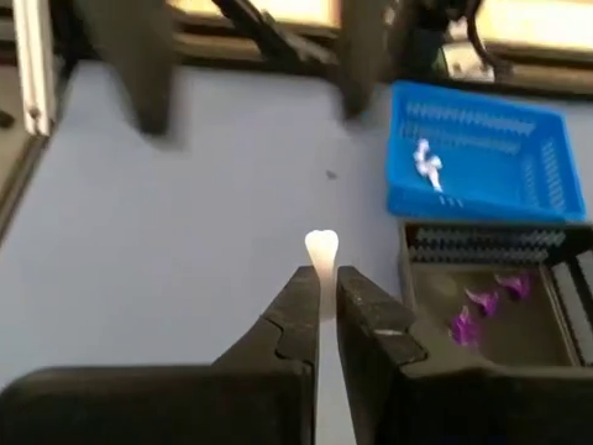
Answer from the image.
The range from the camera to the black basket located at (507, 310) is 32 cm.
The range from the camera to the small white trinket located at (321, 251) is 11 cm.
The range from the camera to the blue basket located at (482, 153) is 40 cm.
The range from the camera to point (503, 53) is 46 cm.
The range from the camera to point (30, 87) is 37 cm.
